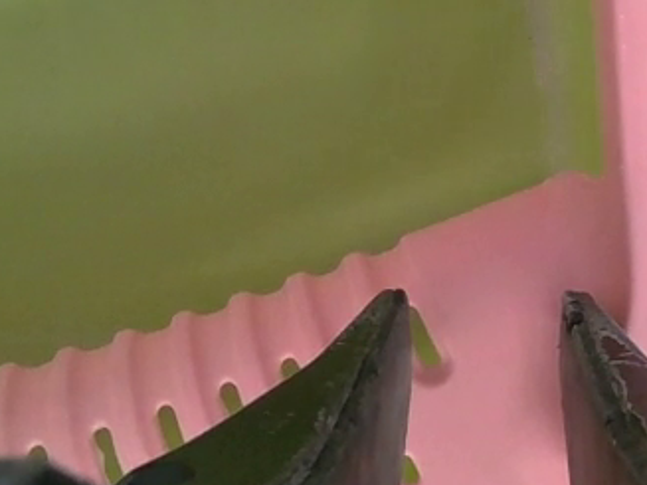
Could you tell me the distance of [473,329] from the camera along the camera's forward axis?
17.3cm

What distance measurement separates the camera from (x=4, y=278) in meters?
0.250

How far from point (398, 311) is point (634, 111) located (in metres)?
0.059

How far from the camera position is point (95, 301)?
0.822 ft

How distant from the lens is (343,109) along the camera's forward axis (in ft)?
0.774

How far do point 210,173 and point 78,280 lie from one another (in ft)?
0.153

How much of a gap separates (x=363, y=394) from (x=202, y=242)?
0.492ft

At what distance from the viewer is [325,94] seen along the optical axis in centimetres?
23.5

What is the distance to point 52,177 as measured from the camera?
9.55 inches

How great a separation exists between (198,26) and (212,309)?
77 millimetres

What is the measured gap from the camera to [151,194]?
9.58 inches

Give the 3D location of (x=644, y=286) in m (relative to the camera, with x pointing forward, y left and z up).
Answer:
(0.155, -0.061, -0.009)

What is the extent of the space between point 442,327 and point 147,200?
0.336ft

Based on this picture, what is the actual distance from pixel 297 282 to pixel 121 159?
5.8 cm

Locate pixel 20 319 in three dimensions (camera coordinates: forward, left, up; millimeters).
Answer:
(252, 80, -21)

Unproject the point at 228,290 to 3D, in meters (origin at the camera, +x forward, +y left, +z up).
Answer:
(0.247, 0.025, -0.013)

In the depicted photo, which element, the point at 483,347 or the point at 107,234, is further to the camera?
the point at 107,234

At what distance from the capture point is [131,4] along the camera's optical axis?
23.0 centimetres

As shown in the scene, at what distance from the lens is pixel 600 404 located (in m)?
0.091
